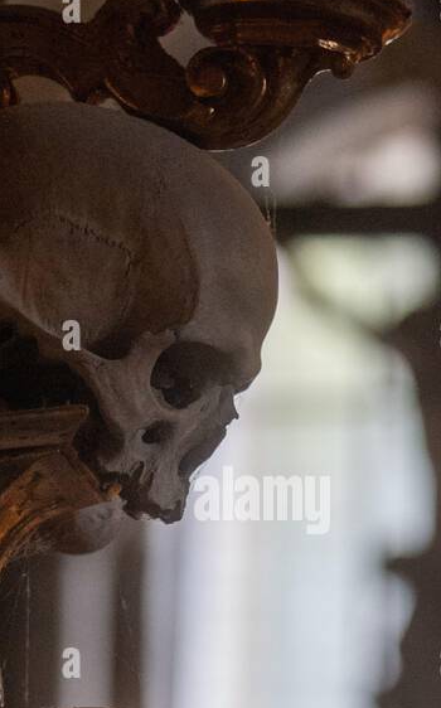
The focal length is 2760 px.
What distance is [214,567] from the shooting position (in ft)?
13.0

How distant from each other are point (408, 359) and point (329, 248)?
0.21 metres

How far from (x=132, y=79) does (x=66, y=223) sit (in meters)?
0.10

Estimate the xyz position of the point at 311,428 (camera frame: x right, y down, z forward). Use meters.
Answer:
(0.14, 0.11, 4.23)

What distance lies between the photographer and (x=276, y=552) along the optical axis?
4.08 meters

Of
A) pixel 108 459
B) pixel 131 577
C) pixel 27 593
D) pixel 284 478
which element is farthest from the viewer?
pixel 284 478

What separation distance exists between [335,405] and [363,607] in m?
0.38

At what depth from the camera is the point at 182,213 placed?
1184mm

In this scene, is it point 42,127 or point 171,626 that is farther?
point 171,626

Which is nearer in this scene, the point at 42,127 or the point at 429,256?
the point at 42,127

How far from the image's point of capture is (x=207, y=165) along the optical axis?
1225 mm

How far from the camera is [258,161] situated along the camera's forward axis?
168 cm

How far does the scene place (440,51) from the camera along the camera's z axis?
434 cm

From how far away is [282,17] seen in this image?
3.94ft

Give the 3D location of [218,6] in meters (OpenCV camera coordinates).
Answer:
(0.00, -0.15, 1.20)

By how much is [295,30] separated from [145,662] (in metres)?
2.28

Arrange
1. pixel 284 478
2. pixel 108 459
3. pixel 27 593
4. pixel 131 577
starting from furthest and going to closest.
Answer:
1. pixel 284 478
2. pixel 131 577
3. pixel 27 593
4. pixel 108 459

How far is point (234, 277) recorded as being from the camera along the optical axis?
1199 mm

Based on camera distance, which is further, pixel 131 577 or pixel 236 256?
pixel 131 577

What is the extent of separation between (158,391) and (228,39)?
16 centimetres

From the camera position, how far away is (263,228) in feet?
4.09

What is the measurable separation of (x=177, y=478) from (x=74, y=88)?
182 millimetres

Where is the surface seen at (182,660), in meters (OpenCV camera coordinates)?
(-0.05, 0.41, 3.65)
